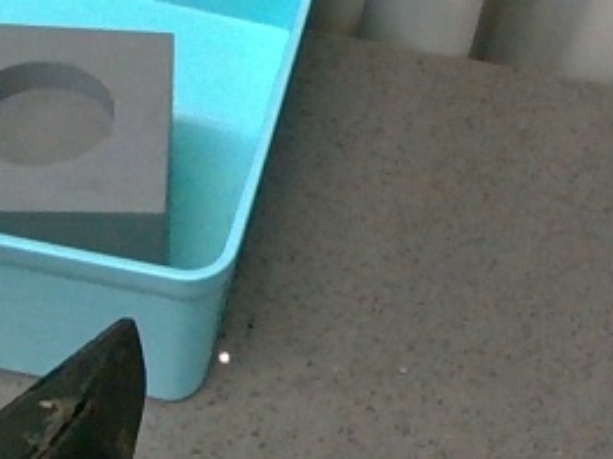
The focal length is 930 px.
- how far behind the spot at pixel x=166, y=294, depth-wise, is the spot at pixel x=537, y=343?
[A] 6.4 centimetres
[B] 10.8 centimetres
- B
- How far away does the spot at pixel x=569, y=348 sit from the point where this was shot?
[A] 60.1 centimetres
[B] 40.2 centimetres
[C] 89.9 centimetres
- B
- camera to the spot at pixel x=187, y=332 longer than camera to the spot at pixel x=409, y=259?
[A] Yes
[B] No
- B
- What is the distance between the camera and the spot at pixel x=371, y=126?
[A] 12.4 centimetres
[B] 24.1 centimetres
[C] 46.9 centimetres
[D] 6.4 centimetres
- C
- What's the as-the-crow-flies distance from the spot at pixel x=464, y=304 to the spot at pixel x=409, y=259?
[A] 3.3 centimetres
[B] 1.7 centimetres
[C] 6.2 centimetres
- A
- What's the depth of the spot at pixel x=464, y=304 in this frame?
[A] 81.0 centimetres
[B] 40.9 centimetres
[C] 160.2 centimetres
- B
